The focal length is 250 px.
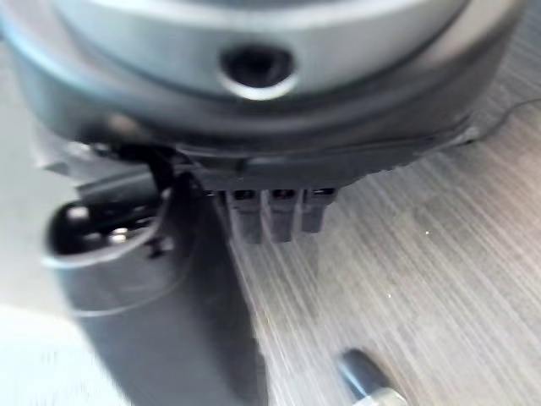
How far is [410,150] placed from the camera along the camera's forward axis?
68 millimetres

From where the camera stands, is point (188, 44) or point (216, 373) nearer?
point (188, 44)

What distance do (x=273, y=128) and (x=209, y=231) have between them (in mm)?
32

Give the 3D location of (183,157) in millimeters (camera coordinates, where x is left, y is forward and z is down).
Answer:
(22, 65, -14)

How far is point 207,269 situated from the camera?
6.3 centimetres

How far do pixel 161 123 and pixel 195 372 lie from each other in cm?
6.3

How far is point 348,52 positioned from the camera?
0.04m

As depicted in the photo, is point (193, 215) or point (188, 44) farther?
point (193, 215)

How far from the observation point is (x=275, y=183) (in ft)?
0.26

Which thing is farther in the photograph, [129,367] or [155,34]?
[129,367]

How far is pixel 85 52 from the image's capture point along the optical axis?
0.144ft

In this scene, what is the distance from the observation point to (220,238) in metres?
0.07

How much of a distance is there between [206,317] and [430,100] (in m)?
0.07

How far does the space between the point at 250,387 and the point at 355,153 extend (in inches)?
3.13

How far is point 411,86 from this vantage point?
5.0 cm

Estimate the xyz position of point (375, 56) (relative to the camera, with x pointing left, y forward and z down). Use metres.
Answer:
(-0.019, 0.046, -0.028)

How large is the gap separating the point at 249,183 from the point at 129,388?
6.4cm

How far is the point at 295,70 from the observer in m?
0.05

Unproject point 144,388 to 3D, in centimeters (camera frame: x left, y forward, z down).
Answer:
(3.3, 6.6, 4.6)

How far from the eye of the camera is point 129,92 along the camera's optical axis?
0.05 metres

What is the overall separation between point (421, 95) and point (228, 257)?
61 mm
